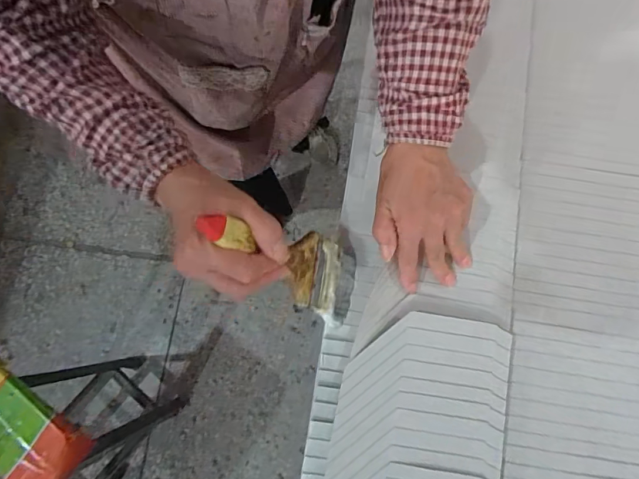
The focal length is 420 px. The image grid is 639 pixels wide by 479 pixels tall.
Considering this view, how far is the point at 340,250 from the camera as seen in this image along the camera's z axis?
1.401ft

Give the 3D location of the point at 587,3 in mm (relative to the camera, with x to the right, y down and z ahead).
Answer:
(360, -317, 554)

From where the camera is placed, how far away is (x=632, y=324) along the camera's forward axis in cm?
43.6

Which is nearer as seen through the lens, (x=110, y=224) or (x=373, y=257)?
(x=373, y=257)

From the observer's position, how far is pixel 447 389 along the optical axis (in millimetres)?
409

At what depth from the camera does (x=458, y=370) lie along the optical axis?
412 mm

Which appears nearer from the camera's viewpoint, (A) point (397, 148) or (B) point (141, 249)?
(A) point (397, 148)

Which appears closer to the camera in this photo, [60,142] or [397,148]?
[397,148]

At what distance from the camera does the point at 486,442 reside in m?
0.40

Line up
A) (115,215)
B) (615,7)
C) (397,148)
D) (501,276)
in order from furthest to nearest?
(115,215) → (615,7) → (501,276) → (397,148)

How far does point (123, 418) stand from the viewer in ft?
3.97

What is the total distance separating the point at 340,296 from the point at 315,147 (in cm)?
89.1

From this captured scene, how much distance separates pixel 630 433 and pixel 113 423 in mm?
1219

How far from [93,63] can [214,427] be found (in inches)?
40.68

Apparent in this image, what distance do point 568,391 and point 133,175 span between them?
1.551 ft

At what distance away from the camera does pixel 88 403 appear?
1053mm

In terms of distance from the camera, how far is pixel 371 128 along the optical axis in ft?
1.53

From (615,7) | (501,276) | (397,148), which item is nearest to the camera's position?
(397,148)

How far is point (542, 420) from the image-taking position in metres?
0.43

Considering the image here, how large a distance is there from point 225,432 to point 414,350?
2.948ft

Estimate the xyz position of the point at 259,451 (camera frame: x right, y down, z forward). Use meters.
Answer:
(-0.158, 0.566, 1.110)

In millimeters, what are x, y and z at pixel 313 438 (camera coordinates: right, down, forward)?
(-5, 188, 392)

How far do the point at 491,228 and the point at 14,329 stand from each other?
134.1 centimetres
